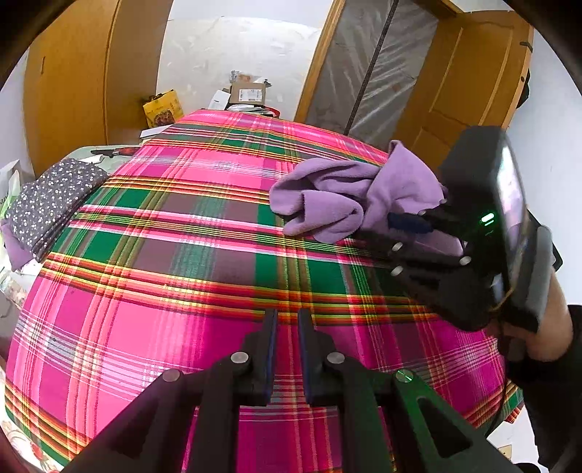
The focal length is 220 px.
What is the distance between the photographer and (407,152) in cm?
19.9

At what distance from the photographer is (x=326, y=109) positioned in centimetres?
139.9

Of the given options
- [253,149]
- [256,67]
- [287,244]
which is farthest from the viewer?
[256,67]

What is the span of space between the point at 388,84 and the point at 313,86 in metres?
0.697

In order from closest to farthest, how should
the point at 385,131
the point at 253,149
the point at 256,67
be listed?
the point at 253,149 < the point at 256,67 < the point at 385,131

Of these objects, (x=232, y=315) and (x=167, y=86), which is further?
(x=167, y=86)

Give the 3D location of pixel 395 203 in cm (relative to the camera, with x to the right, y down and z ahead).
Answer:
(11.7, -5.7, 22.2)

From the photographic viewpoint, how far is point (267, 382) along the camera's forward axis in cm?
7.0

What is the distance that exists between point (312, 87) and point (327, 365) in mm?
1460

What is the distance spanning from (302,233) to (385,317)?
0.398ft

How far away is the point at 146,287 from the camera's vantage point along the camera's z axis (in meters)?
0.150

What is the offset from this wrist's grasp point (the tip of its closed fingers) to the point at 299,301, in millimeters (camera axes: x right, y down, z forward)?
(9, 3, 50)

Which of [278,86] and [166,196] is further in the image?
[278,86]

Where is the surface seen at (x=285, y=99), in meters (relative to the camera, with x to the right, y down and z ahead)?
(-0.019, -0.957, 1.127)

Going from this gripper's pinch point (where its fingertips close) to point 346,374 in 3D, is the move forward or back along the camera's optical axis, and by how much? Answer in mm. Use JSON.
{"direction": "back", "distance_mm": 63}

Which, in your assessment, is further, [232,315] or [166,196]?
[166,196]

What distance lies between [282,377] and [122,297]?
0.445 feet

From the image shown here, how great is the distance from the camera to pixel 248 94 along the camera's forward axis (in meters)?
0.995

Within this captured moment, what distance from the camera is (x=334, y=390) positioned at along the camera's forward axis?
0.067 meters

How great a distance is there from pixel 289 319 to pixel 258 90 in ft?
4.214

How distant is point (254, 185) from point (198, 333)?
0.656 ft

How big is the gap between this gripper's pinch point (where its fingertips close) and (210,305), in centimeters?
6.4

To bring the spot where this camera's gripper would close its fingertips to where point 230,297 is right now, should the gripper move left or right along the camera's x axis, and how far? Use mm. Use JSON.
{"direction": "left", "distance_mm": 45}

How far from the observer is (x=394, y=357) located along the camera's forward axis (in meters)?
0.162

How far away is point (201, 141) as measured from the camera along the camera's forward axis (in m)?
0.342

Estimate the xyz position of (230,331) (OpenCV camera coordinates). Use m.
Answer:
(-0.041, 0.054, 0.148)

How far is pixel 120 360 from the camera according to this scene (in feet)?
0.354
